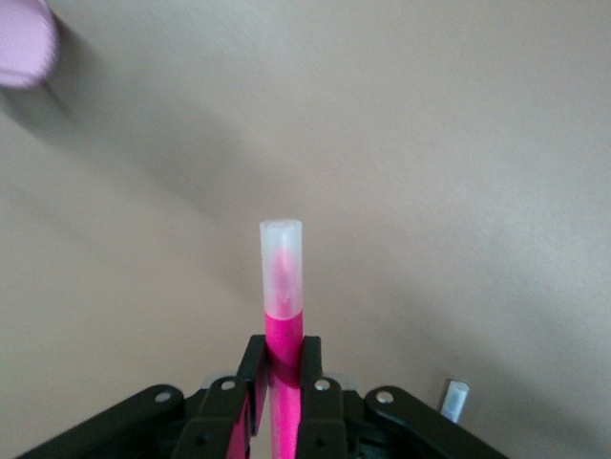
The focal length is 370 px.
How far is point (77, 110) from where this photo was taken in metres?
0.297

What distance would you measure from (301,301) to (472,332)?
0.229 metres

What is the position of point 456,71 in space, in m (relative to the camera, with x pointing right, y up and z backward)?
(0.105, 0.114, -0.259)

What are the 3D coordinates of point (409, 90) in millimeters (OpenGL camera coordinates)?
(73, 103, -266)

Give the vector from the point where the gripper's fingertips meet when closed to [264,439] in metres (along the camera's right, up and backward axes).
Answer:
(-0.033, -0.146, -0.208)

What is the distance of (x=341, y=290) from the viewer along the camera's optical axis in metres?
0.317

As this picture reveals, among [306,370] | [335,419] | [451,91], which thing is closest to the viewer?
[335,419]

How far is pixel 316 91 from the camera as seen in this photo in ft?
0.898

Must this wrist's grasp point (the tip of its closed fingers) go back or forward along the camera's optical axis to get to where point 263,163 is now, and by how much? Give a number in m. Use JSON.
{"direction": "forward", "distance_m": 0.129}

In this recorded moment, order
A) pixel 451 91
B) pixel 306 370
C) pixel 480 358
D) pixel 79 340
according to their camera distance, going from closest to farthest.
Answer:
pixel 306 370
pixel 451 91
pixel 480 358
pixel 79 340

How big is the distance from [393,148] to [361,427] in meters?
0.215

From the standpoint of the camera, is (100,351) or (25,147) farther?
(100,351)

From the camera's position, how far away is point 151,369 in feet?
1.188

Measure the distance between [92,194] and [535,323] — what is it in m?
0.391

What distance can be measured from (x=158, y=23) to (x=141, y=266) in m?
0.198

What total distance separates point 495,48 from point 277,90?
0.508ft

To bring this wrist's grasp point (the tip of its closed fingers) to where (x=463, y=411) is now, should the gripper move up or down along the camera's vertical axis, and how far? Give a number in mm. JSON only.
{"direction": "down", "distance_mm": 101}

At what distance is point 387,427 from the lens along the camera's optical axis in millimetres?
103

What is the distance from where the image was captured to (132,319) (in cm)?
34.8

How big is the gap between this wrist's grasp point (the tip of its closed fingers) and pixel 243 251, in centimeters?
16.6

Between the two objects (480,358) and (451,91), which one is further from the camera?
(480,358)

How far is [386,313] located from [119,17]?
1.026 feet

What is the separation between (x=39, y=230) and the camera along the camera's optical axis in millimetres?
332

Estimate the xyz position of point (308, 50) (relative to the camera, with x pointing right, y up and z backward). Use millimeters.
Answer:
(1, 132, -266)

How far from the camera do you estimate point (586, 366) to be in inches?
12.25

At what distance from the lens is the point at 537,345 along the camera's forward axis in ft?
1.020

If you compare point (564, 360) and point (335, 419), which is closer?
point (335, 419)
